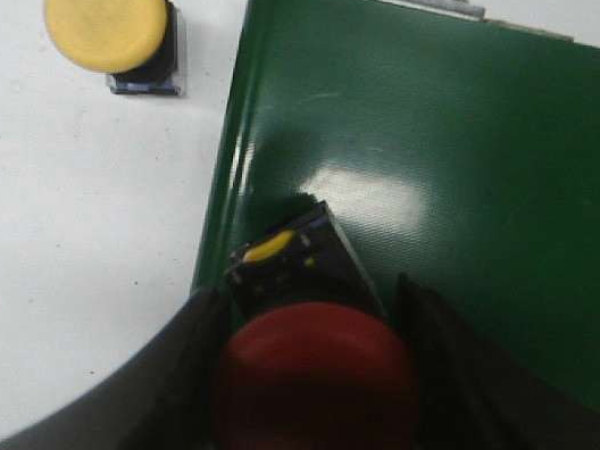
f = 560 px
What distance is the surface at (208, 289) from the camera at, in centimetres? 12.4 centimetres
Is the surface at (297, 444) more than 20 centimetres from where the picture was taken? Nope
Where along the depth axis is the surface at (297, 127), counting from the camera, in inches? 7.3 inches
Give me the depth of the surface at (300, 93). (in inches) 7.3 inches
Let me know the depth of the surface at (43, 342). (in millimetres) 257 millimetres
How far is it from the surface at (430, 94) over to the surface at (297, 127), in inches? 1.8 inches
